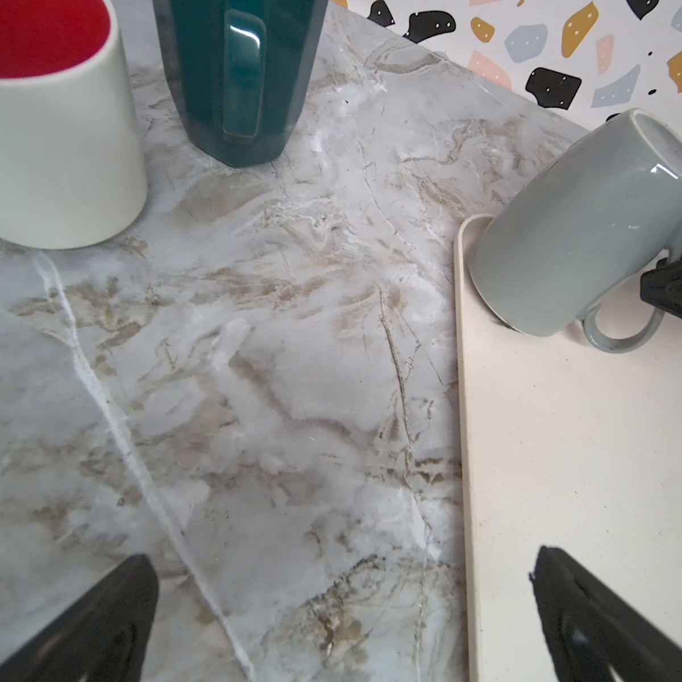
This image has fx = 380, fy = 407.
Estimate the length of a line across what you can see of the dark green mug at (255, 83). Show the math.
True size ≈ 7.3 cm
Edge pixels: (168, 83), (307, 83)
Size in pixels = 307 − 168 = 139 px
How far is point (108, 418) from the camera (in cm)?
16.5
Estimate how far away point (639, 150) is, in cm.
16.6
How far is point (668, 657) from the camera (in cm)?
6.1
